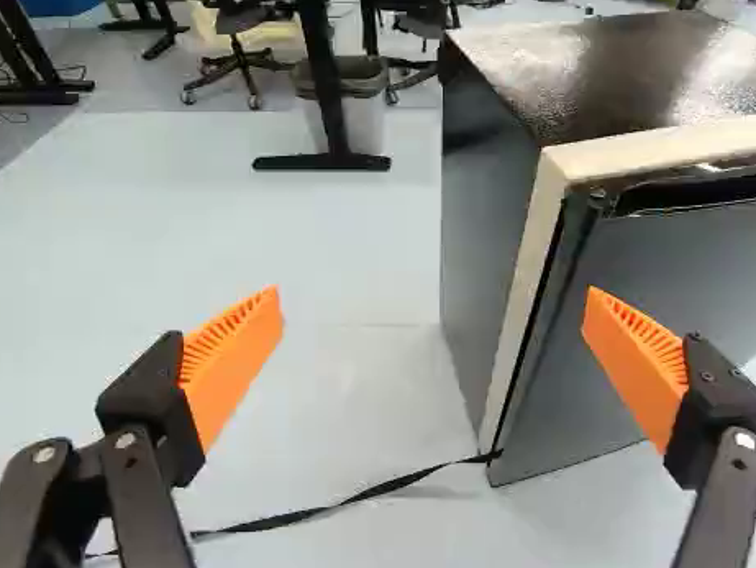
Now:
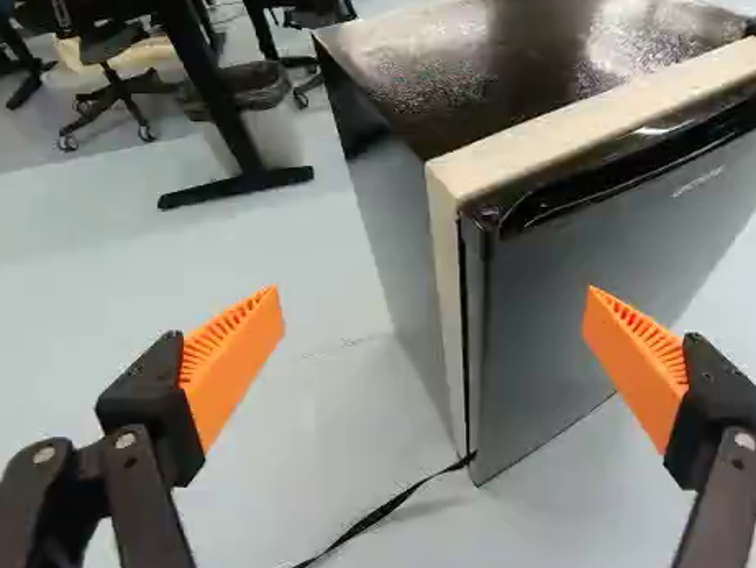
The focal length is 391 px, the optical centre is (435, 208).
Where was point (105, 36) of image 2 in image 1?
[240, 12]
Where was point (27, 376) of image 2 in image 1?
[118, 284]
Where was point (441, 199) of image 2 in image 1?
[552, 180]
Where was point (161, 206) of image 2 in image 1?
[255, 166]
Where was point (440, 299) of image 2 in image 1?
[515, 281]
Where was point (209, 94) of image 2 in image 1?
[318, 76]
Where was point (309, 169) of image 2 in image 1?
[386, 160]
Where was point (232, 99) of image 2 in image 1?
[338, 84]
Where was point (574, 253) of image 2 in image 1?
[660, 256]
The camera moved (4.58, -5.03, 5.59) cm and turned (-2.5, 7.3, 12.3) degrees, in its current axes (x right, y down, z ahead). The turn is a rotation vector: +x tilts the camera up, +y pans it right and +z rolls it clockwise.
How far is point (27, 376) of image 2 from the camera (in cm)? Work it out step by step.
In image 1: (118, 284)
Lens distortion: too large to triangulate
Depth by eye ~ 102.9 cm
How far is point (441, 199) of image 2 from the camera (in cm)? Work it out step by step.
In image 1: (552, 180)
Lens distortion: small
Corrected for the turn = (552, 180) rotated by (2.5, -7.3, -12.3) degrees = (490, 145)
Shift in y = 145 - 199 = -54 px
Pixels from centre = 145 - 208 = -63 px
Depth = (focal length * move down - pixels from centre * move ahead) / shift = (391 * (-5.03) - (-63) * 5.59) / (-54) = (-1966.73 - (-352.17)) / (-54) = -1614.56 / (-54) = 29.9 cm
